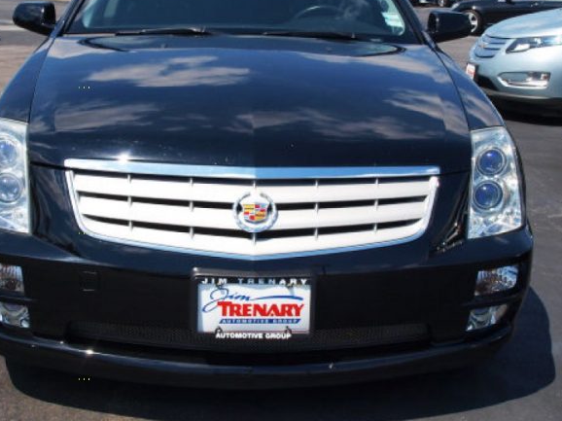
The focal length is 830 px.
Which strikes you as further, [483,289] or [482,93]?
[482,93]

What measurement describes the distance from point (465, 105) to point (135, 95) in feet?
3.64

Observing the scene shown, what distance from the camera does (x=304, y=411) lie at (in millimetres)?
2748

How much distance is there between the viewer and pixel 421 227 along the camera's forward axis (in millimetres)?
2507

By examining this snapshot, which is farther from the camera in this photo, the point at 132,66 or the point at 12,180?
the point at 132,66

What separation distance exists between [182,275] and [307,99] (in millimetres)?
758

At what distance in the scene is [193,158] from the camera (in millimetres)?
2397

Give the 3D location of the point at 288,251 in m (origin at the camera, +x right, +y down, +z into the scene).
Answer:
(0.02, 0.12, 2.41)

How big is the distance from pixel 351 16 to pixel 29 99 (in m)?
1.71

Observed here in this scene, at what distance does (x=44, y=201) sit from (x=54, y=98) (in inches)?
16.3

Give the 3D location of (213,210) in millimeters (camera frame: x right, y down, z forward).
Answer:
(-195, 0, 2400)

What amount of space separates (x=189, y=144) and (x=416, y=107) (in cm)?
80

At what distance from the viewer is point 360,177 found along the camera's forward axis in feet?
8.08

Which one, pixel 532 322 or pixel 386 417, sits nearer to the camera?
pixel 386 417

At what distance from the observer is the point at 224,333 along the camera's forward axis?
94.6 inches

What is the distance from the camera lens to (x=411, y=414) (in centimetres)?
276

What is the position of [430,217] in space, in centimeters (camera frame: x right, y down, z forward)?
(45, 2, 251)

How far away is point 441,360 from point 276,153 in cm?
82

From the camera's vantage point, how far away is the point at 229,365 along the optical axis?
2470 mm

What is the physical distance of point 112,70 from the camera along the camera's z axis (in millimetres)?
2951

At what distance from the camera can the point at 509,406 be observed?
9.33 feet
